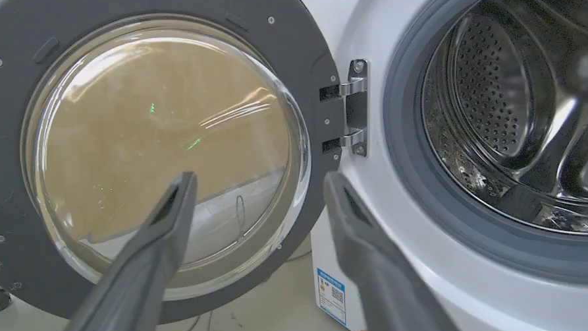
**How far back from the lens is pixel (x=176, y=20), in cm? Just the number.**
31.6

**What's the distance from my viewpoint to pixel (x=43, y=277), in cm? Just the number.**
32.5

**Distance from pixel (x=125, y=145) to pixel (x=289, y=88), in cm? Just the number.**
20.5

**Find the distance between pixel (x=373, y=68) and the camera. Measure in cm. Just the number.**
45.2

